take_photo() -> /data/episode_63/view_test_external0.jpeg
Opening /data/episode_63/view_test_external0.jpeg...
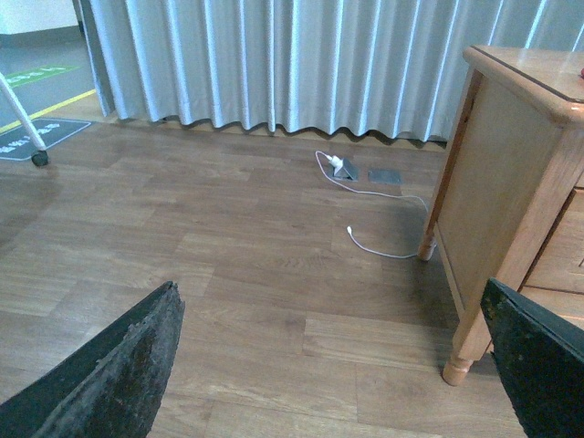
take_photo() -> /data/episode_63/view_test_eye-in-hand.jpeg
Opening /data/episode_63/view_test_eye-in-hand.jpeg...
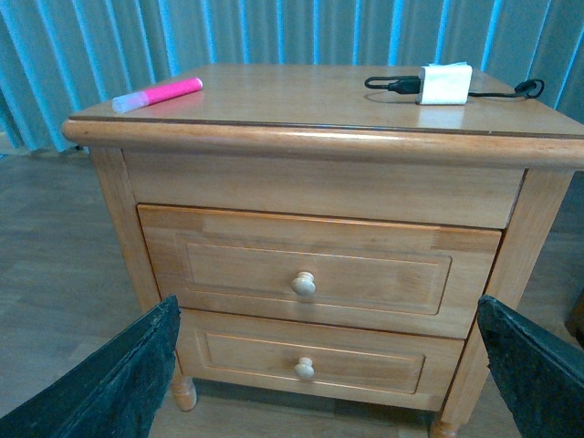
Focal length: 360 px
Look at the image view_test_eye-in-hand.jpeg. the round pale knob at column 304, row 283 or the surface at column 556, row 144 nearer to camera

The surface at column 556, row 144.

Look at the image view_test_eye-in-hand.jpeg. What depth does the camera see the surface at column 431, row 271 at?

Around 377 millimeters.

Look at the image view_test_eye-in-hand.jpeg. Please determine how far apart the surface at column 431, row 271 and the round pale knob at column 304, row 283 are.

Around 134 millimeters.

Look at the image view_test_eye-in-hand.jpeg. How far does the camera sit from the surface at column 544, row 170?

Around 301 millimeters.

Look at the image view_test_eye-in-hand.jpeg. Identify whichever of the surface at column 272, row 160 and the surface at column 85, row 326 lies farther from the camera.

The surface at column 85, row 326.

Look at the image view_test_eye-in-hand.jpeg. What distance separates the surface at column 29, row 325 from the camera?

Around 804 millimeters.

